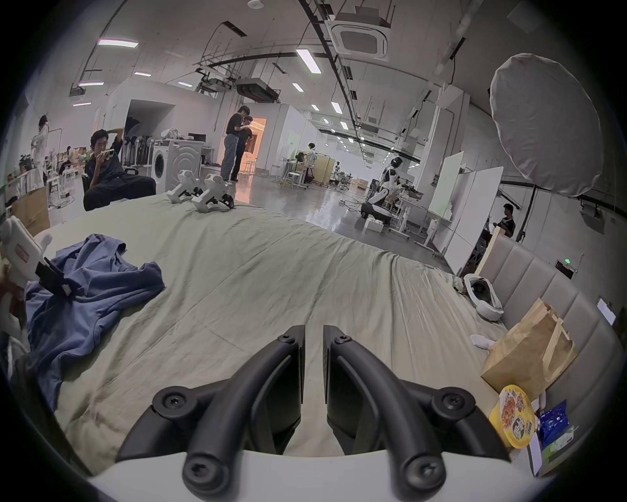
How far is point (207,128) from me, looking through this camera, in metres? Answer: 5.441 m
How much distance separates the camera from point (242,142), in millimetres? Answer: 3580 mm
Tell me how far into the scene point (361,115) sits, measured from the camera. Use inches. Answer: 234.5 in
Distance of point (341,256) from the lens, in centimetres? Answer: 71.2 cm
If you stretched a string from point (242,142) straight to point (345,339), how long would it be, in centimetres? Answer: 460.8 cm
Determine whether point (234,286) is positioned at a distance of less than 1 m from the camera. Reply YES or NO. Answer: YES
